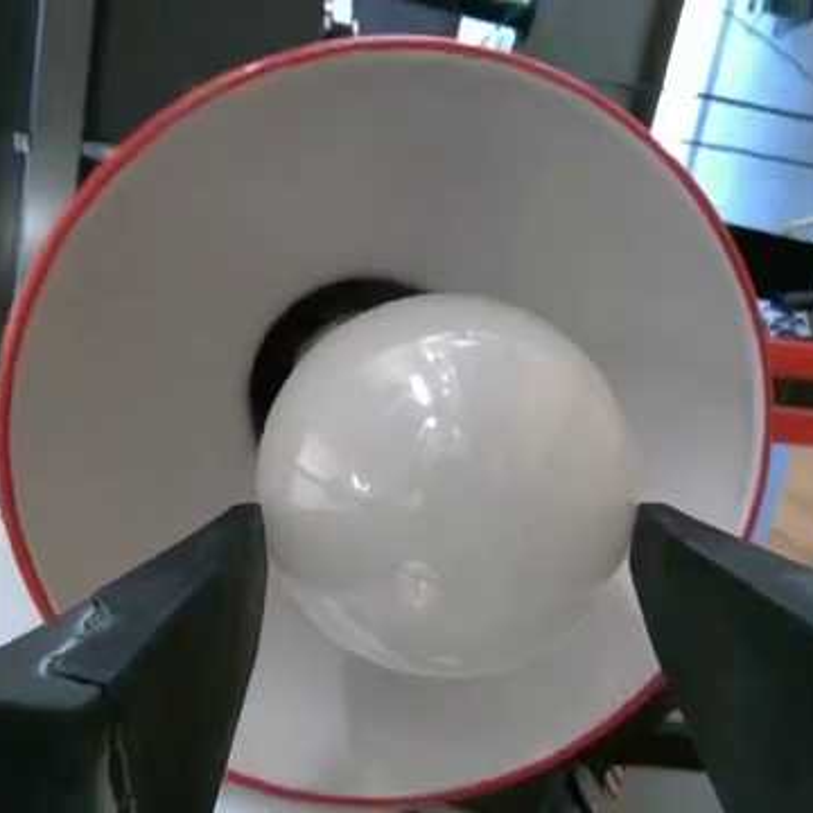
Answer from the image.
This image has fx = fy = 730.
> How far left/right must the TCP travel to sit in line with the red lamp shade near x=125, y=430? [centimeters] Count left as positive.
6.6
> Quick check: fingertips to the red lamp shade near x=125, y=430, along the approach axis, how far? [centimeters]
4.7
